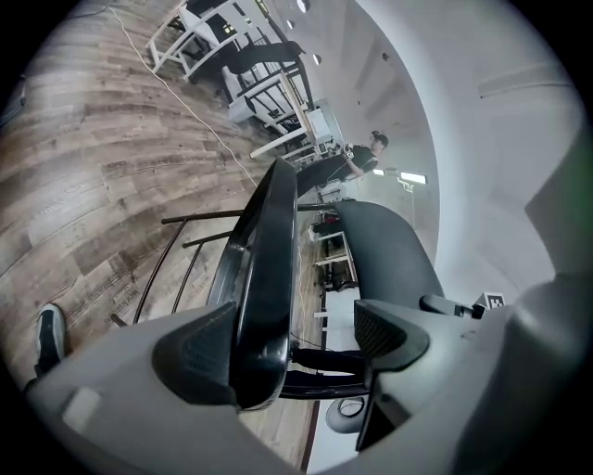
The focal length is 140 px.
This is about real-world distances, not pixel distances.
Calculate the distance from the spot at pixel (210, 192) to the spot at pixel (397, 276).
Roughly 1.10 meters.

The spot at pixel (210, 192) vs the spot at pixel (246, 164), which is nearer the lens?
The spot at pixel (210, 192).

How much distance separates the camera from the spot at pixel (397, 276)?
Roughly 0.24 meters.

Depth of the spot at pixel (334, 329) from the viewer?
Roughly 2.22 meters.

